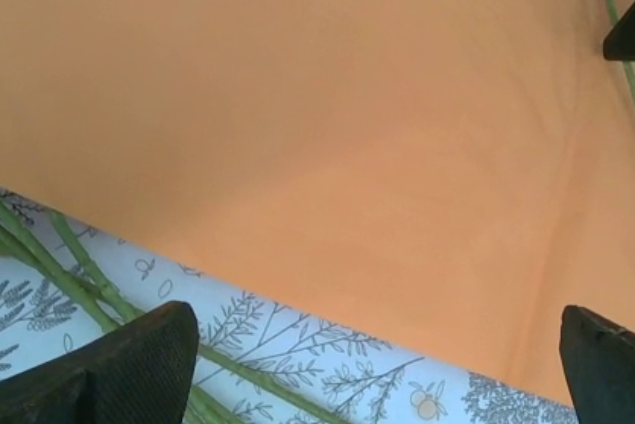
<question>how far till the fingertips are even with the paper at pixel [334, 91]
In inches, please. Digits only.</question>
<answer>6.5</answer>
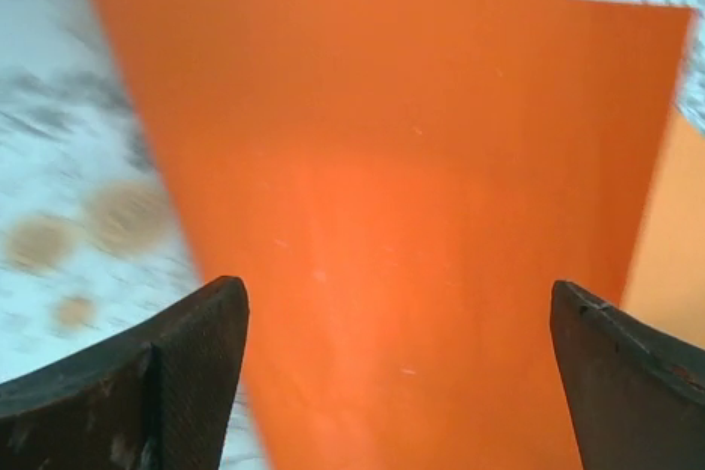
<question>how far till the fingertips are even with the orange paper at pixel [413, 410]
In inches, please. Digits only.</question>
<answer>1.8</answer>
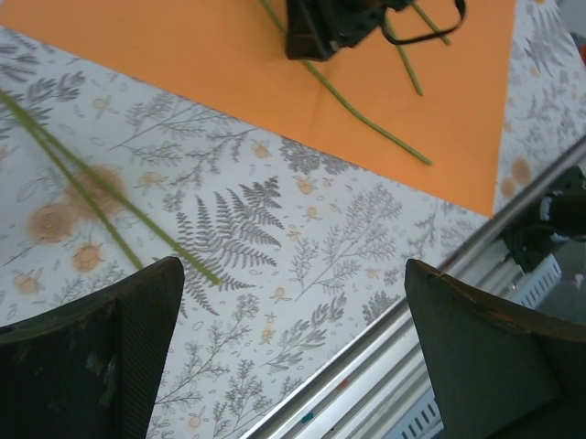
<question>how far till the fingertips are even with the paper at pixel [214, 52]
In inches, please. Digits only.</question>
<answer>10.7</answer>
